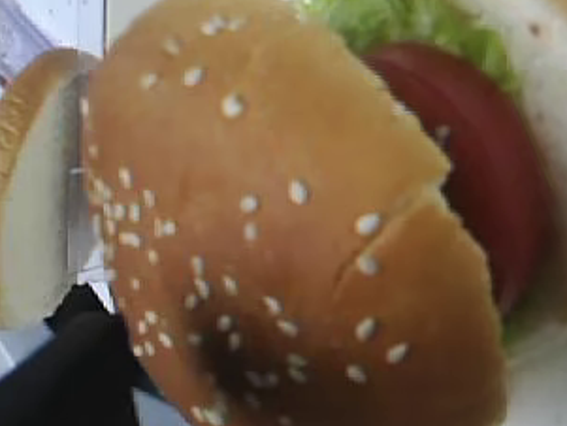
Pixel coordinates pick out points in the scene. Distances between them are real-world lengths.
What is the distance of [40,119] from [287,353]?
16.2 cm

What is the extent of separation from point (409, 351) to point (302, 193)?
0.077ft

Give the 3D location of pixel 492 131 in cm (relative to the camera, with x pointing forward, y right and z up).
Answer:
(14.3, 3.3, 1.3)

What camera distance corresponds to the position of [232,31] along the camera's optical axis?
0.416 feet

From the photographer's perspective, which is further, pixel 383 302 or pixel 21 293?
pixel 21 293

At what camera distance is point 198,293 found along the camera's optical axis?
12.9 centimetres

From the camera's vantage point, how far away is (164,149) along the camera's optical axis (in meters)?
0.128

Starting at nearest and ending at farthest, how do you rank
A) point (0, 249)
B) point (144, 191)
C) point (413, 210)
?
1. point (413, 210)
2. point (144, 191)
3. point (0, 249)

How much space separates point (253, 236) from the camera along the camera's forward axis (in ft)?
0.390

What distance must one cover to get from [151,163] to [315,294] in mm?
32

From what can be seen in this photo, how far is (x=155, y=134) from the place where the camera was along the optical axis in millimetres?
130

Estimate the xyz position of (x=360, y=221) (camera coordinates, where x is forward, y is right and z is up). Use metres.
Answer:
(0.111, 0.009, -0.001)

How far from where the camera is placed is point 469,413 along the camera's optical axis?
120 mm

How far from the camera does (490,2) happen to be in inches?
5.76

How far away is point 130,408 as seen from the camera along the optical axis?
12.3 cm

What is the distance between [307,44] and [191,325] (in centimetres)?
4.3

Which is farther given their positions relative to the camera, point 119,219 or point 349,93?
point 119,219

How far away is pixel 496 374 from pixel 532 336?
3.8cm

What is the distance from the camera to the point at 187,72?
0.415ft

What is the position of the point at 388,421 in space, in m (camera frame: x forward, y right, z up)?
(0.120, 0.014, -0.027)

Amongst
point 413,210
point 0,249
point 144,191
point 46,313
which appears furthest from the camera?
point 46,313

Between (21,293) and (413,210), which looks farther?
(21,293)

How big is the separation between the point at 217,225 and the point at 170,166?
0.012 m
